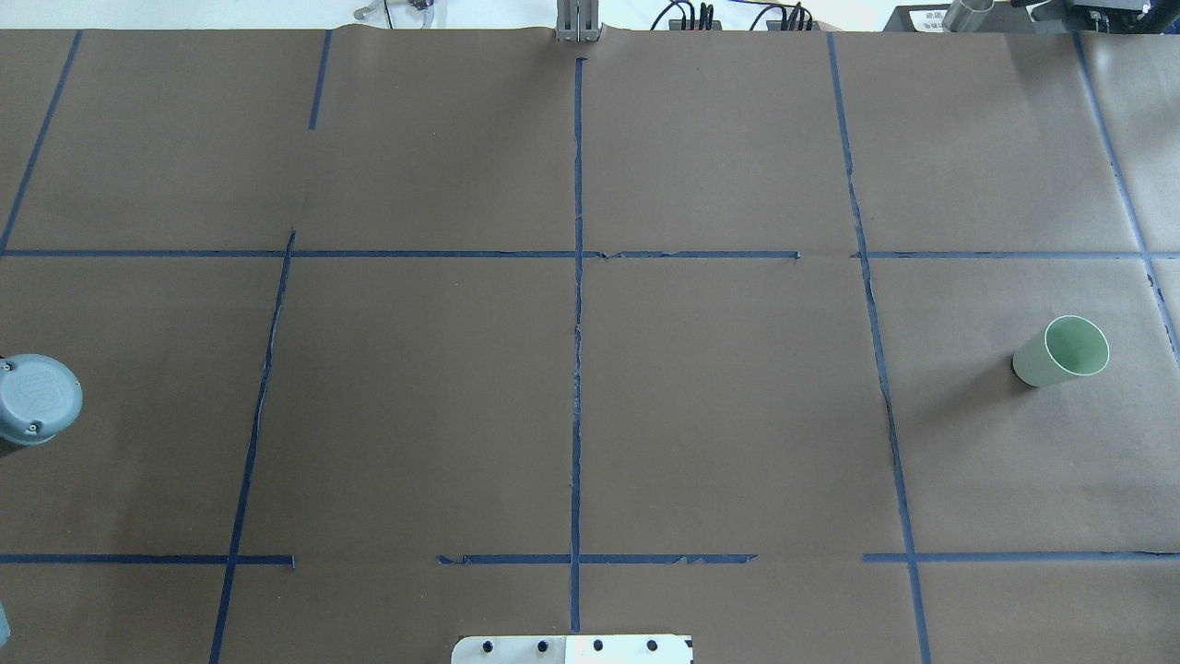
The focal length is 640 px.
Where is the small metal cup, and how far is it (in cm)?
(962, 16), 107.5 cm
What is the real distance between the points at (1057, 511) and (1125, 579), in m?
0.099
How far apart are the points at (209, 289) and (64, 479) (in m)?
0.283
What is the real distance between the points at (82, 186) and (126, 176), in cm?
6.3
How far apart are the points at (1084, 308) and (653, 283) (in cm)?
58.9
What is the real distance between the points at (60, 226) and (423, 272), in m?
0.518
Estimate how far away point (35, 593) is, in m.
0.734
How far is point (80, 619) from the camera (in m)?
0.727
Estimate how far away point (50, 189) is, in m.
0.929
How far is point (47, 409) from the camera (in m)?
0.553
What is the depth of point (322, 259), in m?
0.892
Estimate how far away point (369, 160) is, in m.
0.944
